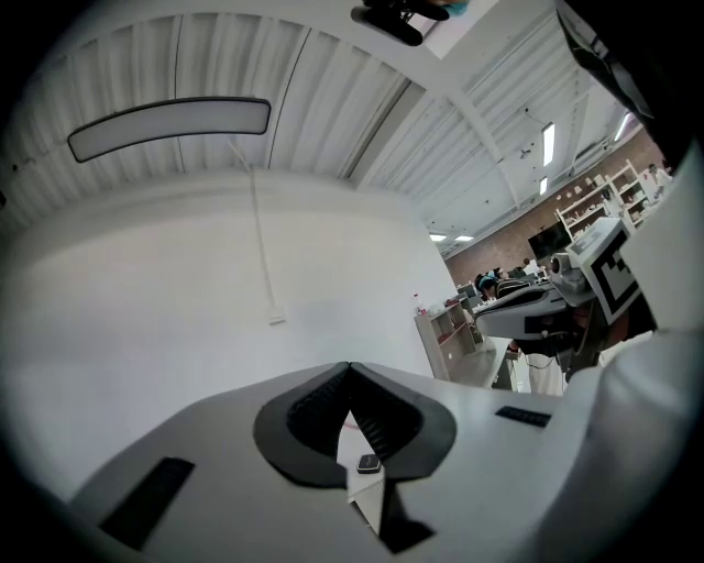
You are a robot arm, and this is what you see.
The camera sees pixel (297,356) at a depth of 80.6 centimeters.
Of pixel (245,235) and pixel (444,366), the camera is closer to pixel (245,235).
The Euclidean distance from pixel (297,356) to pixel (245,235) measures 78.1 centimeters.
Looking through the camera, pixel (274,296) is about 86.9 centimeters away.
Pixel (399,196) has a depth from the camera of 204.7 centimeters.
